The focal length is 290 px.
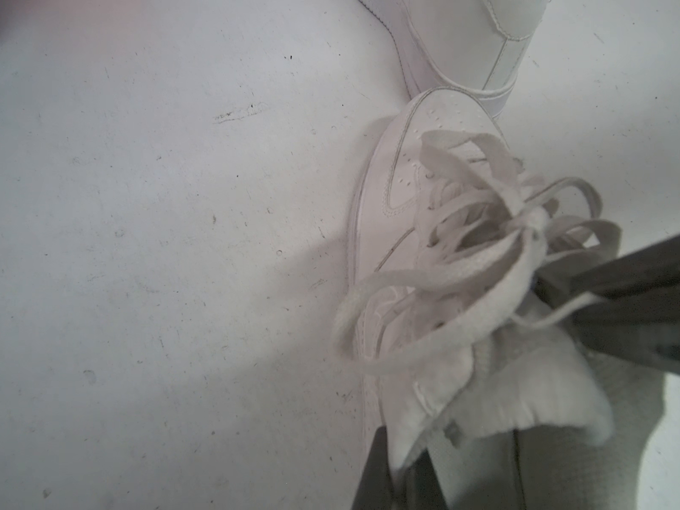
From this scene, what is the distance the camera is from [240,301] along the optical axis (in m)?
0.178

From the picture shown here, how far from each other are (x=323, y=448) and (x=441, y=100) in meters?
0.206

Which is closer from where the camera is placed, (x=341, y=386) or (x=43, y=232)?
(x=341, y=386)

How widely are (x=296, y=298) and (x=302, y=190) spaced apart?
7.2 centimetres

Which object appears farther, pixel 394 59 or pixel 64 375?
pixel 394 59

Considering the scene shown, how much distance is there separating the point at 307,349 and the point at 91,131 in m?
0.202

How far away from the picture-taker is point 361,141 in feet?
0.727

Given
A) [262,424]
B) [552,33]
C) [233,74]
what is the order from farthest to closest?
[552,33] → [233,74] → [262,424]

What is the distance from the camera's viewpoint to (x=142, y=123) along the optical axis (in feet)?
0.737

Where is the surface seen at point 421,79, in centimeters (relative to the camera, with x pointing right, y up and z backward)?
(6.5, 12.7, -22.2)

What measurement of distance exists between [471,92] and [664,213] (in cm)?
19.5

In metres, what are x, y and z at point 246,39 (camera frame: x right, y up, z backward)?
(-0.075, 0.166, -0.258)

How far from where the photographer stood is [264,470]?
0.484ft

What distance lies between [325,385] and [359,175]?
5.32 inches

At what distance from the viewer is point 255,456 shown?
150 millimetres

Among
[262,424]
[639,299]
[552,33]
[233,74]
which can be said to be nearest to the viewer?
[639,299]

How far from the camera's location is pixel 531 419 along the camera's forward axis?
6.1 cm

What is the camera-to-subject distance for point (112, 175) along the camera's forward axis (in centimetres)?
20.9

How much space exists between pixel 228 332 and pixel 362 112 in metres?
0.179

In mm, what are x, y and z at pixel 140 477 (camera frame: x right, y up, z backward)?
(-96, -102, -149)

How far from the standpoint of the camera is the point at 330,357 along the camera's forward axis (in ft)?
0.546

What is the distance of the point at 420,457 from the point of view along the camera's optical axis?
0.068m

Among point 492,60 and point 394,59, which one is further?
point 394,59
